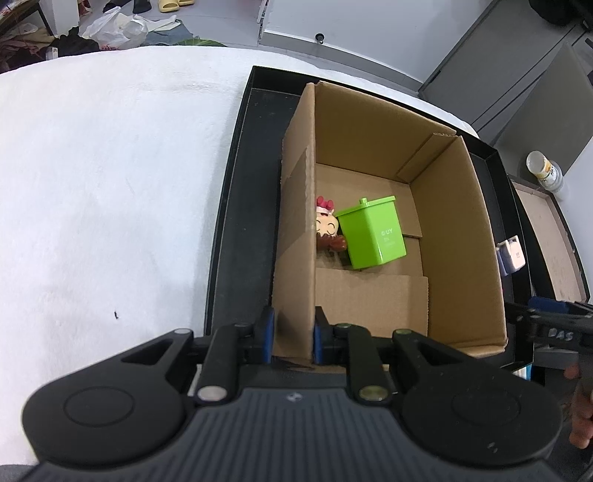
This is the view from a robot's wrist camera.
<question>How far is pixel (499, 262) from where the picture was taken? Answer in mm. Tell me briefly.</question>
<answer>Measured from the camera, pixel (499, 262) is 289 mm away.</answer>
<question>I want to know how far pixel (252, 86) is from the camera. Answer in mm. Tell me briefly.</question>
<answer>From the viewpoint of this photo, pixel (252, 86) is 303 mm away.</answer>
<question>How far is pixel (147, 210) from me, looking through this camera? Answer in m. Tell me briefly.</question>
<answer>The range from the camera to pixel (147, 210) is 0.221 m.</answer>
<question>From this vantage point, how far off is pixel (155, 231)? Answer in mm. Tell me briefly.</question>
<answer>The z-distance from the camera to pixel (155, 231) is 217 mm.</answer>
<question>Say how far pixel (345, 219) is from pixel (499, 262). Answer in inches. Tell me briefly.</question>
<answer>The distance of pixel (345, 219) from pixel (499, 262) is about 9.7 in.</answer>
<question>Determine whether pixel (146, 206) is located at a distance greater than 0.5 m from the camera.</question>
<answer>no</answer>
